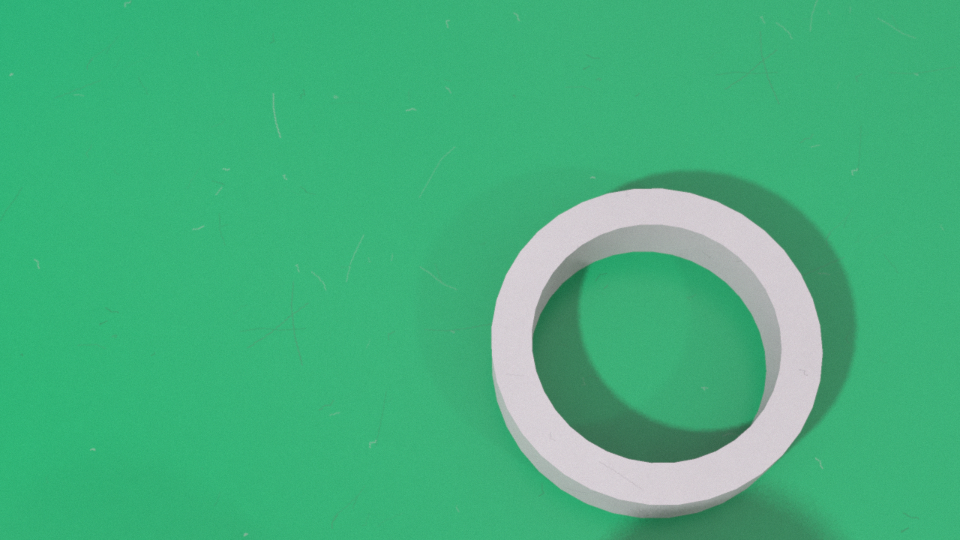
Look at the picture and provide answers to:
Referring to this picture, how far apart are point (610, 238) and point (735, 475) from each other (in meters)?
0.085

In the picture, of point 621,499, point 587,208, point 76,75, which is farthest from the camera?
point 76,75

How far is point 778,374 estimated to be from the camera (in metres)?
0.388

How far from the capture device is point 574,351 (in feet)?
1.363

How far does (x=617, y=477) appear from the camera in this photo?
37.7cm

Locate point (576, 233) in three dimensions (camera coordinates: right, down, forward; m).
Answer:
(0.030, -0.011, 0.404)

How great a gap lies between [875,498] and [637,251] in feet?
0.355

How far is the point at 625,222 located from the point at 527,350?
5.2 centimetres

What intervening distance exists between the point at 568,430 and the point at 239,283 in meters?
0.123

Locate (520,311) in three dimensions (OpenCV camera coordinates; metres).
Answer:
(0.013, 0.013, 0.395)

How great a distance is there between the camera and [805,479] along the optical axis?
0.400 m

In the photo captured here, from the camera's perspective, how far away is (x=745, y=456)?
37.9cm

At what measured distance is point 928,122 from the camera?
44.2 centimetres

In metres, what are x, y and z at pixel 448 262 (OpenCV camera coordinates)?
(-0.011, -0.002, 0.427)

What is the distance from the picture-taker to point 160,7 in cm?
46.2

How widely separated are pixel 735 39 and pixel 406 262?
14.2cm

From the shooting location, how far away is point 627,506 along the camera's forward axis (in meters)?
0.383

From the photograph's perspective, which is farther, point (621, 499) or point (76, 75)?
point (76, 75)

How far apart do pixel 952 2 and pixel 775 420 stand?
0.178 metres

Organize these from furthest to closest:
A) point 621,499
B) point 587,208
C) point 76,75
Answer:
1. point 76,75
2. point 587,208
3. point 621,499

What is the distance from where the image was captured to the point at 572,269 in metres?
0.419

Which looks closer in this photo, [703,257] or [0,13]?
[703,257]

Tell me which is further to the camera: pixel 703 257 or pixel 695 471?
pixel 703 257
